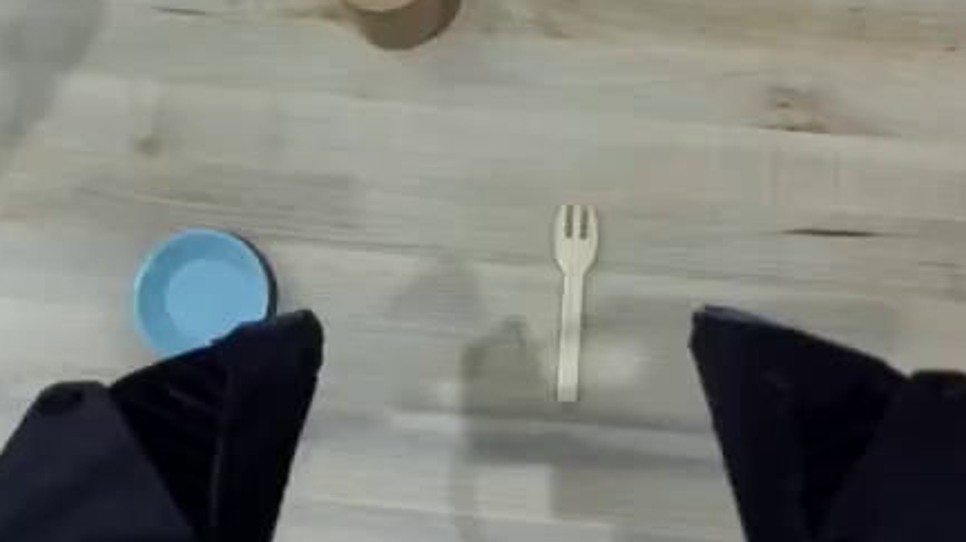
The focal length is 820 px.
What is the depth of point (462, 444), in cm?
46.8
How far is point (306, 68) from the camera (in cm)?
48.9
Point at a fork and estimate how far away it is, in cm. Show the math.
Position in the image: (576, 226)
Endpoints: (575, 206), (575, 398)
Size in the image = 398 - 206 = 192 px
Real size ≈ 11.1 cm
Distance from the camera = focal length * real size / size in the image = 820 * 11.1 / 192 = 47.4 cm
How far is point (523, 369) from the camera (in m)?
0.47
